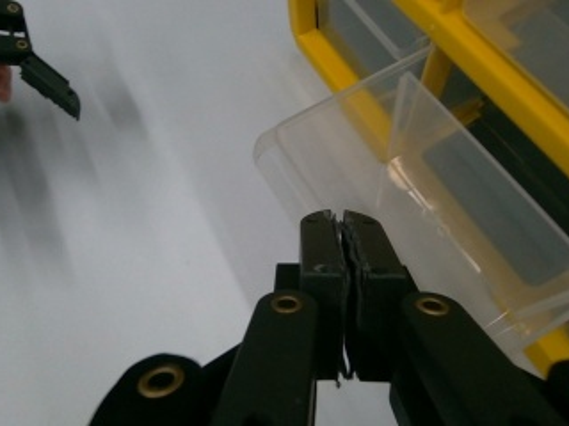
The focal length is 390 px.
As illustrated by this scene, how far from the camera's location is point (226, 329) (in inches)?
9.20

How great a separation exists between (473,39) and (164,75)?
248 mm

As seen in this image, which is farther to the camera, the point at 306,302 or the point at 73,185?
the point at 73,185

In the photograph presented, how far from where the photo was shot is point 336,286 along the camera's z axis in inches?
2.94

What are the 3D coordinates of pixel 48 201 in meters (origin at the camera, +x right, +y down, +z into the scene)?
(-0.170, -0.008, 0.284)

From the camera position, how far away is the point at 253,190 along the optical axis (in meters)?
0.269

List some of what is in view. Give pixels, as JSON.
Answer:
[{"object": "clear drawer", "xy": [475, 233]}]

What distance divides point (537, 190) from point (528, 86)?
0.105m

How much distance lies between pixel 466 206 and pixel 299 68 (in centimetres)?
17.9

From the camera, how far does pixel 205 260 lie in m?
0.253

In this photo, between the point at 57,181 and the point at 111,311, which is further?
the point at 57,181

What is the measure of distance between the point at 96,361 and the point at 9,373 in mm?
54

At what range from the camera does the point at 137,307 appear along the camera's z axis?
245mm

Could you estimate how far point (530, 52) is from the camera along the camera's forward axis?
0.137 m

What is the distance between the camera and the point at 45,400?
0.229 metres

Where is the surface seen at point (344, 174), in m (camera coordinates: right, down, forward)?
(0.041, -0.026, 0.266)

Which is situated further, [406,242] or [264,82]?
[264,82]

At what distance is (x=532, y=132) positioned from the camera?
140 mm
